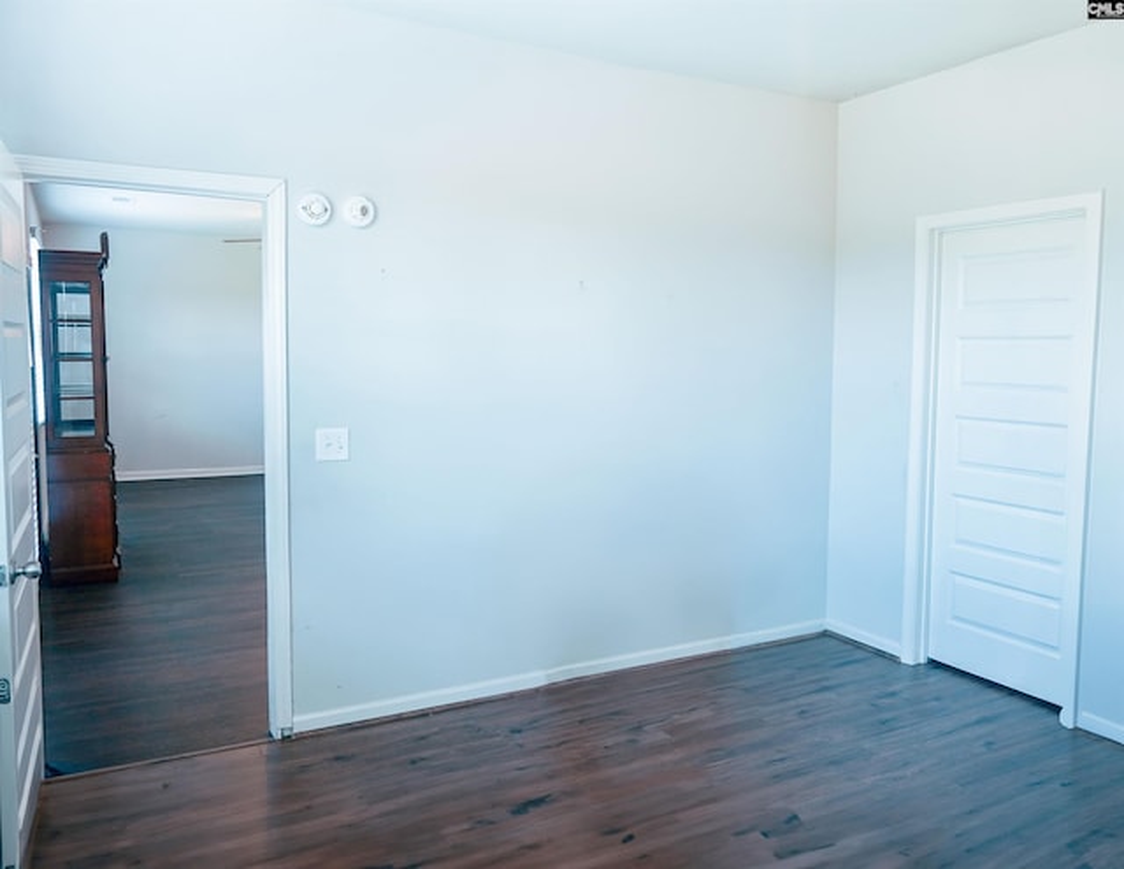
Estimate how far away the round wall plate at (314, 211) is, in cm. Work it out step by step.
Opposite edges: (297, 209), (332, 209)
Physical span ≈ 12.9 cm
Span in pixels = 332 - 297 = 35 px
Focal length ≈ 880 px
Depth = focal length * physical span / span in pixels = 880 * 12.9 / 35 = 324.3 cm
